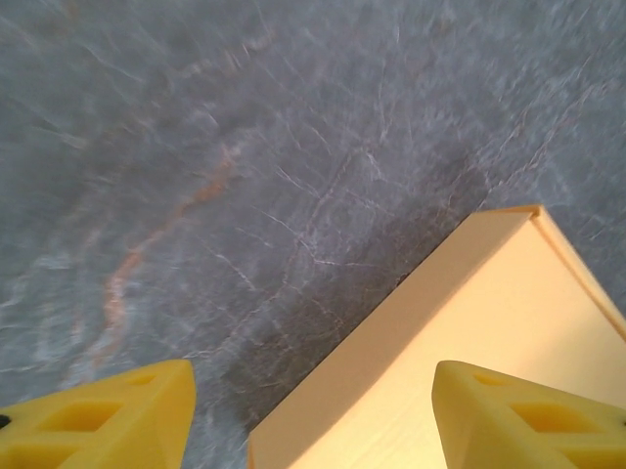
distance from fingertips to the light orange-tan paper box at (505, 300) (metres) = 0.094
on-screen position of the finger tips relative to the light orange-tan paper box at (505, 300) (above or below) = below
